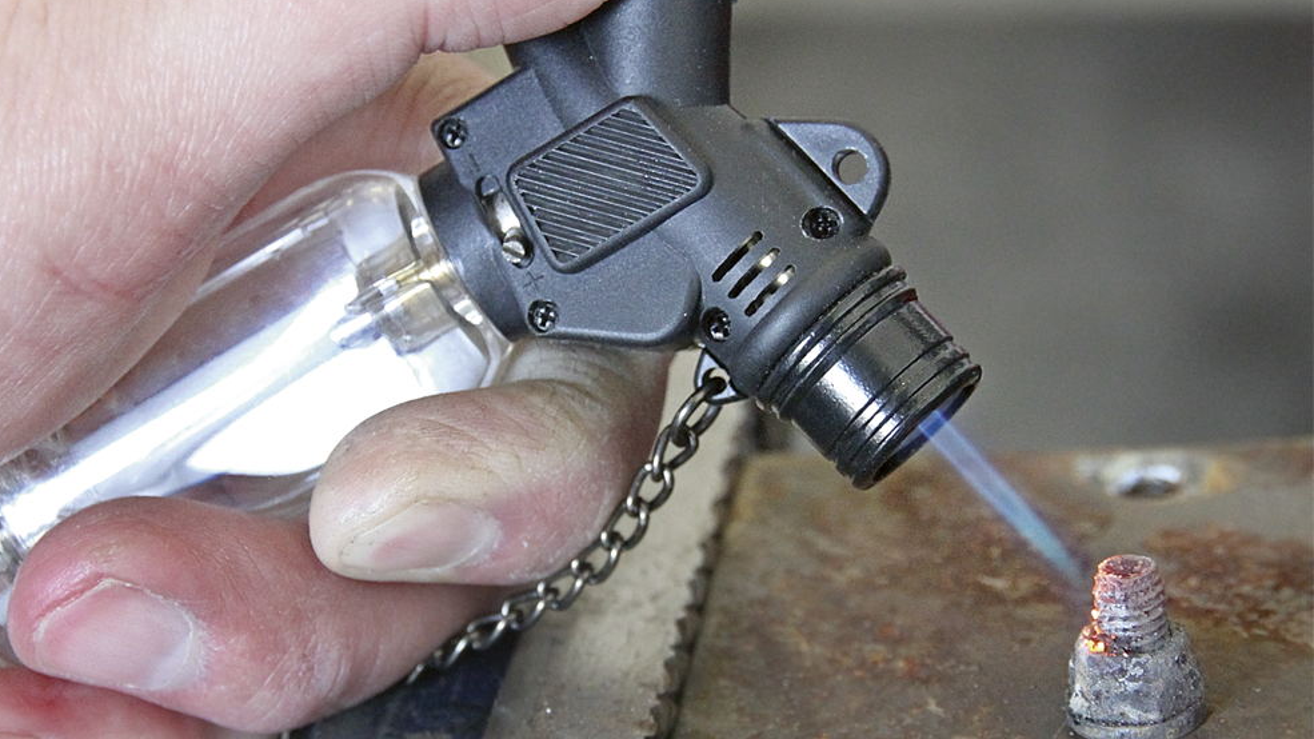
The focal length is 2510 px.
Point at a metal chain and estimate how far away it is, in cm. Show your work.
Pixel: (610, 536)
Opposite edges: (415, 680), (735, 392)
Apparent size = √((735 − 415)² + (680 − 392)²) = 431 px
Real size ≈ 4.7 cm
Distance = focal length × real size ÷ apparent size = 2510 × 4.7 ÷ 431 = 27.4 cm
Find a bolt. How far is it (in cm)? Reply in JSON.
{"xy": [1131, 663], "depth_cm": 23.4}
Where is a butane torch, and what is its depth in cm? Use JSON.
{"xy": [467, 283], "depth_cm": 24.3}
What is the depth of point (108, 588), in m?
0.26
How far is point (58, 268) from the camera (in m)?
0.24
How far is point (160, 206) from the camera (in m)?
0.23
